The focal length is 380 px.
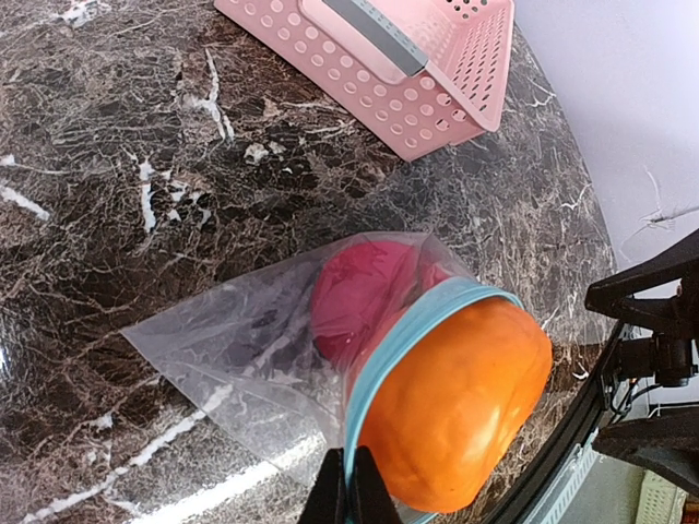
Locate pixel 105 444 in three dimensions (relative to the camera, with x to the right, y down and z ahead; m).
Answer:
(-0.110, 0.085, 0.137)

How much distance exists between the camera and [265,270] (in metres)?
0.201

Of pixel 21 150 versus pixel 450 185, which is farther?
pixel 450 185

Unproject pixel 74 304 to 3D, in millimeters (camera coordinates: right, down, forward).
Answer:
(-124, 19, 144)

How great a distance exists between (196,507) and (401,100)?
265 mm

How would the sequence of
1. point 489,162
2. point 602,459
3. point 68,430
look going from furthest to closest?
point 602,459 > point 489,162 > point 68,430

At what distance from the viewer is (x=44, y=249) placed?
0.458ft

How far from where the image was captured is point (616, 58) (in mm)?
478

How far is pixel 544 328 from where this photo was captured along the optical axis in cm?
35.1

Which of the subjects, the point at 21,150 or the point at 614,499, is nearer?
the point at 21,150

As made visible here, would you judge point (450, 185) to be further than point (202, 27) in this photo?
Yes

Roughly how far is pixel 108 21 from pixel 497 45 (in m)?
0.316

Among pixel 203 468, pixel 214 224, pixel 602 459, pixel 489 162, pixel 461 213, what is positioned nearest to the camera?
pixel 203 468

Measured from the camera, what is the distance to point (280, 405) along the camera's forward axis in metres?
0.188

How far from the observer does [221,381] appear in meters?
0.175

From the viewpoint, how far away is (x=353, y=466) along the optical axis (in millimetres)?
81

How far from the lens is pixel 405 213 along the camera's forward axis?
269 mm

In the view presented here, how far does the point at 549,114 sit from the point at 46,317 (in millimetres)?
659

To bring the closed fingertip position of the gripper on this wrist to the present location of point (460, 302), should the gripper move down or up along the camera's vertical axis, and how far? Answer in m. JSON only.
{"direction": "up", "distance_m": 0.043}

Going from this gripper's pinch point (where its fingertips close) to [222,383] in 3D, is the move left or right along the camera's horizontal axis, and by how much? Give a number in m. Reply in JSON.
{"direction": "left", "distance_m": 0.062}

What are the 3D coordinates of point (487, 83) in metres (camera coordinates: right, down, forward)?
(0.115, -0.140, 0.254)

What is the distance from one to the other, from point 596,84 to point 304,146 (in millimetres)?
627

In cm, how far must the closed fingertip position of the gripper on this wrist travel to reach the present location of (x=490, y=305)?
6.2

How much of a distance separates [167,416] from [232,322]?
5.8 centimetres

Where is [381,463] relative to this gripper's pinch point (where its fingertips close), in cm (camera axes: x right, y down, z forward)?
(0.9, 0.1, 0.1)

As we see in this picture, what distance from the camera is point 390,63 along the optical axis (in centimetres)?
19.8

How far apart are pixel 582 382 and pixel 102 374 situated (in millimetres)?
496
